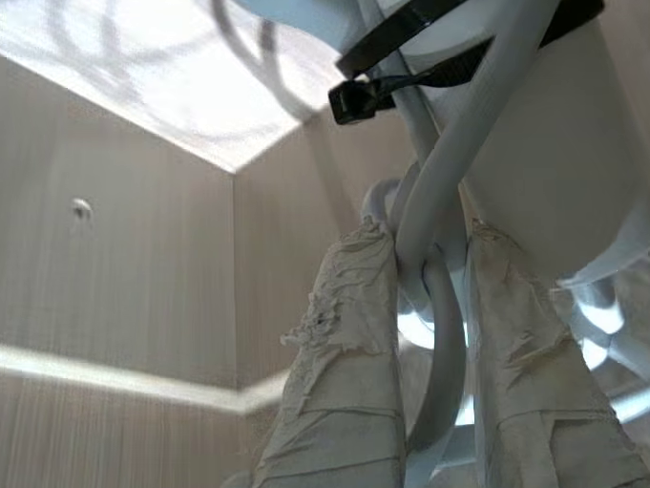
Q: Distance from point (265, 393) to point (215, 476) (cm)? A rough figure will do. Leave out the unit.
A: 4
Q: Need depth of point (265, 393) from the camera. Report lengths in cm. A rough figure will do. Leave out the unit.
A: 28
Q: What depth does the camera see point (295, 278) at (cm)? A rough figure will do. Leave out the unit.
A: 28
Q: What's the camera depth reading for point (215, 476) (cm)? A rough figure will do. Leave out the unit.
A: 26
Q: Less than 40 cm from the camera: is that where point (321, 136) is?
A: Yes.
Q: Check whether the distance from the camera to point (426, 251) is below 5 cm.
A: No.
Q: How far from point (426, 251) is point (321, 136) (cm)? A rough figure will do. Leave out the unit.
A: 18
